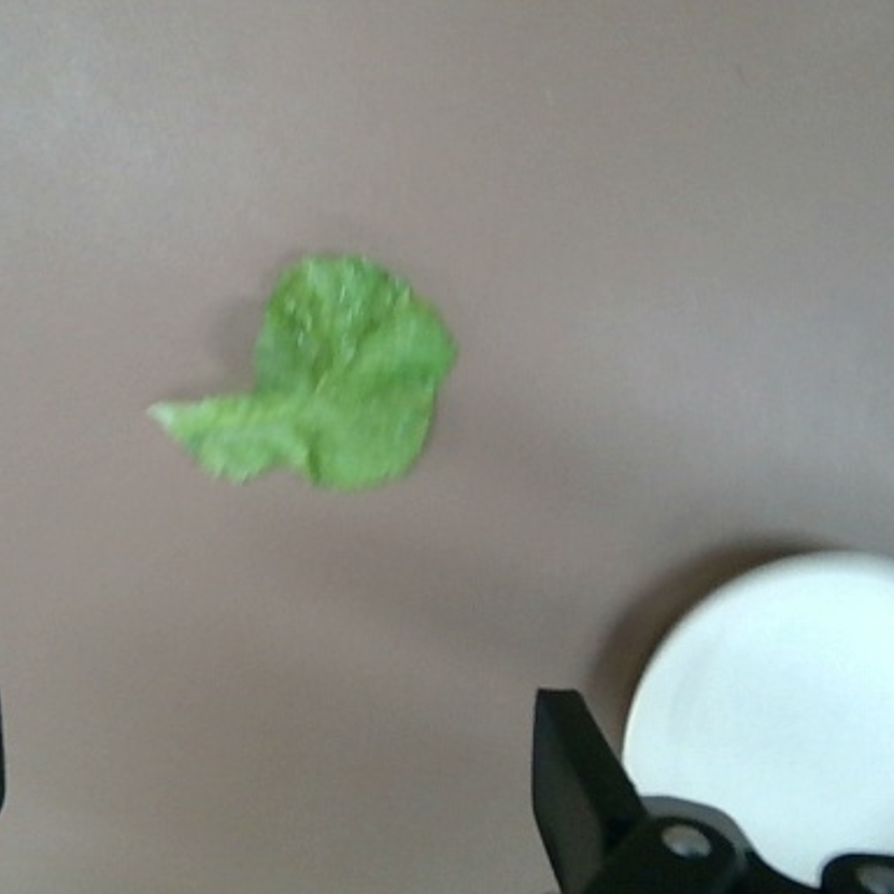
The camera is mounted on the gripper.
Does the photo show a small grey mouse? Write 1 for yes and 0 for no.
0
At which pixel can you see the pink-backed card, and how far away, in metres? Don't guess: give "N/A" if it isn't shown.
N/A
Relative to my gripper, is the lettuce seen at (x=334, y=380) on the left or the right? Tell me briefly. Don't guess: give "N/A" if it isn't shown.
Right, that's it.
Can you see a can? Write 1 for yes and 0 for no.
0
